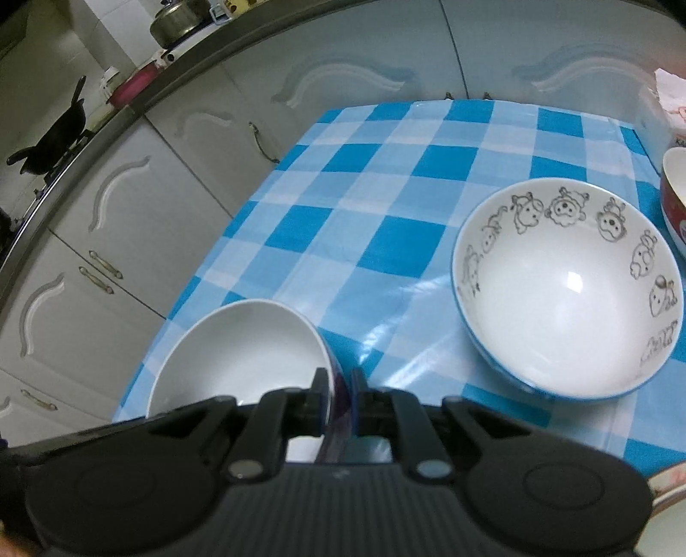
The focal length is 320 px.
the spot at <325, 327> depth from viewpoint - 22.7 cm
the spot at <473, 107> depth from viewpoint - 31.3 cm
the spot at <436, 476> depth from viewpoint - 5.3 cm
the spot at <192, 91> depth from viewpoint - 52.3 cm
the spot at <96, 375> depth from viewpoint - 73.9 cm
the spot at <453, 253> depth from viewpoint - 14.0 cm
